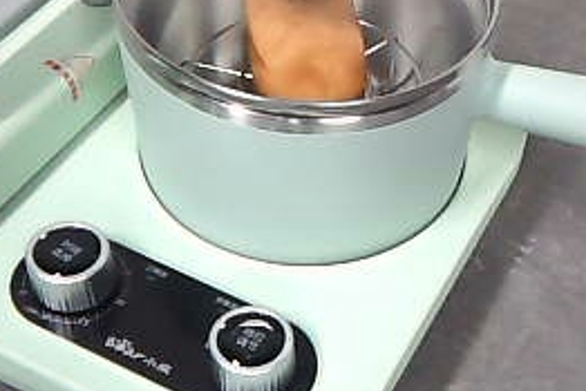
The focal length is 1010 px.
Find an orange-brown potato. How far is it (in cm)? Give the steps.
Pixel: (303, 30)
Edges: (249, 30), (358, 30)
Apparent size = 358 − 249 = 109 px
Physical size ≈ 4.5 cm
Depth = focal length × physical size ÷ apparent size = 1010 × 4.5 ÷ 109 = 41.7 cm
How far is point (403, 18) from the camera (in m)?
0.47
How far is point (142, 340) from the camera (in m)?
0.40
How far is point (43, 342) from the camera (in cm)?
40.1
